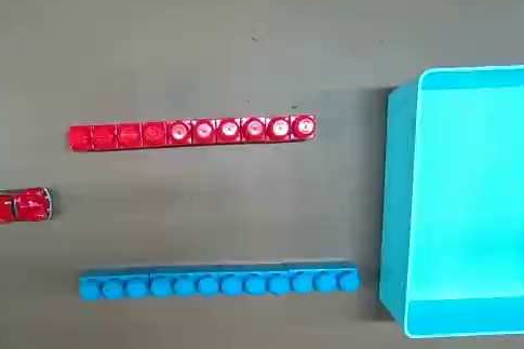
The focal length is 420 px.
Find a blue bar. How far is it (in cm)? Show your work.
Location: (217, 283)
Edge pixels: (78, 284), (359, 276)
Size in pixels = sqrt((359 - 78)^2 + (284 - 276)^2) = 281 px
Physical size ≈ 38.0 cm
Depth = focal length * physical size / size in pixels = 420 * 38.0 / 281 = 56.8 cm
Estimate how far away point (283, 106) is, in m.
0.558
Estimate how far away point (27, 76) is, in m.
0.547
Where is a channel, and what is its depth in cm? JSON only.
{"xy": [211, 206], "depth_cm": 58.4}
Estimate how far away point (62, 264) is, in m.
0.599
